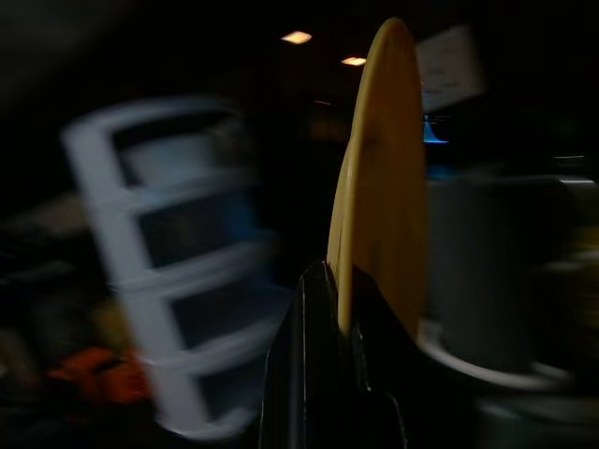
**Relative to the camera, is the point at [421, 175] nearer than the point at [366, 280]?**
No.

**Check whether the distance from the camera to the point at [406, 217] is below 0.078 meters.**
No.

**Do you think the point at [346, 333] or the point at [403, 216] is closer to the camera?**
point at [346, 333]

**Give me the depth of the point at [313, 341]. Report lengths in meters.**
0.070

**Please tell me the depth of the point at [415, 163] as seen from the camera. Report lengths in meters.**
0.187

